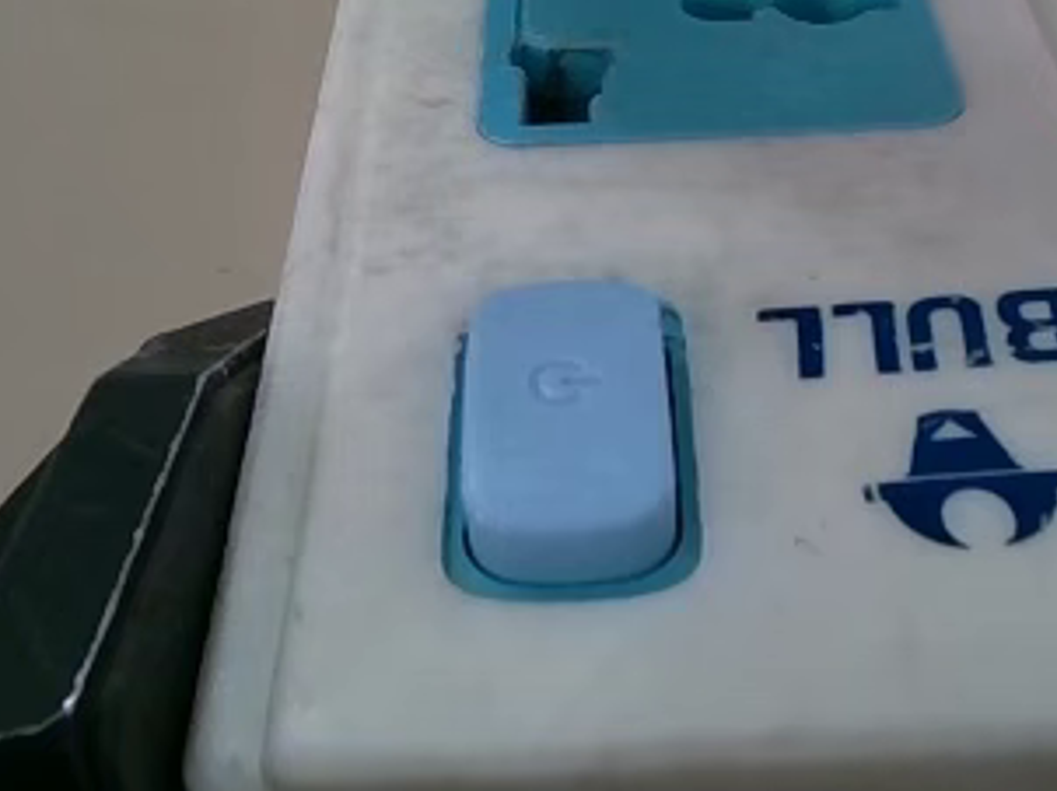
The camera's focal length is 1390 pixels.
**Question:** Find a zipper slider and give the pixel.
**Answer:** The camera can't see the zipper slider from here.

